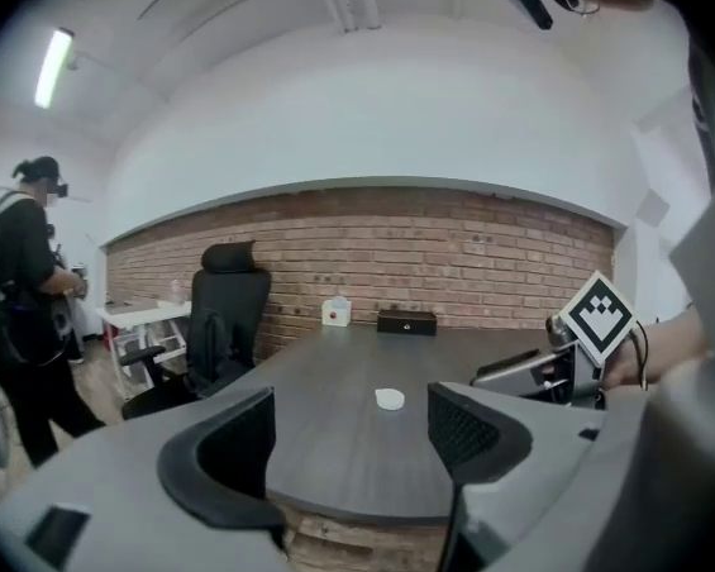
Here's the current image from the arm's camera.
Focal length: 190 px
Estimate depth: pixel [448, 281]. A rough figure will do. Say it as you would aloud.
Eighty-eight centimetres.
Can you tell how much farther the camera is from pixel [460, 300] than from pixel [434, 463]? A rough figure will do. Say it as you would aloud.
Seventy centimetres.
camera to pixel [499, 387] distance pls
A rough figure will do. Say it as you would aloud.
Sixteen centimetres.
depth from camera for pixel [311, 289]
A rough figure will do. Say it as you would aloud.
Ninety-nine centimetres.
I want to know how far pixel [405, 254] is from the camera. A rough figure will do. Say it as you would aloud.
Ninety-one centimetres.
